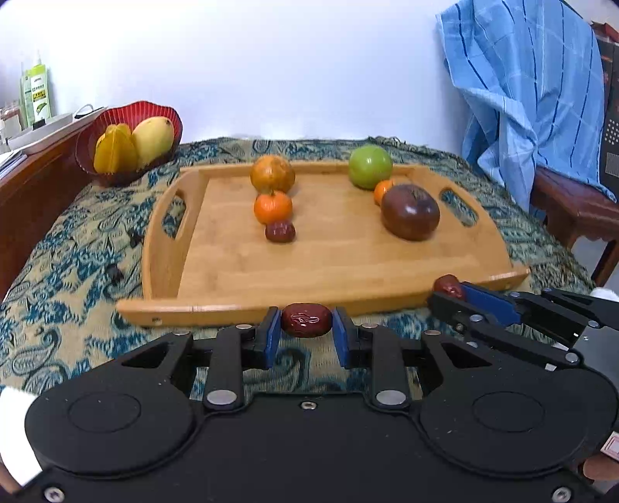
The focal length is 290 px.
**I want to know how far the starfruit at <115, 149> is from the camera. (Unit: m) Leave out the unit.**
0.359

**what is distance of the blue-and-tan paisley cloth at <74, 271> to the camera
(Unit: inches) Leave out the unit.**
9.4

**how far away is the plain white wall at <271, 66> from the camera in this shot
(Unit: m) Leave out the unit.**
0.588

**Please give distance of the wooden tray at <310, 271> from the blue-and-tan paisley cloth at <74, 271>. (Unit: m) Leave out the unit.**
0.258

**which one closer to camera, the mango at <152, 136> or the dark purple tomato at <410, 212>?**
dark purple tomato

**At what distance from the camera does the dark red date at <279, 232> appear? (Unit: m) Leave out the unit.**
0.270

